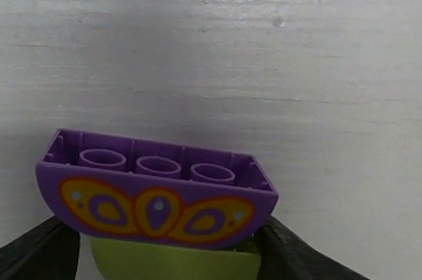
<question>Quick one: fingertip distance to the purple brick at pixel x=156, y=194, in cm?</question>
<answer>~3.2 cm</answer>
